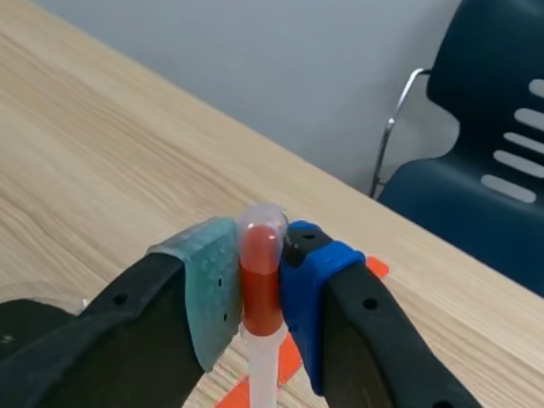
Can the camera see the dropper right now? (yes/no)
Yes
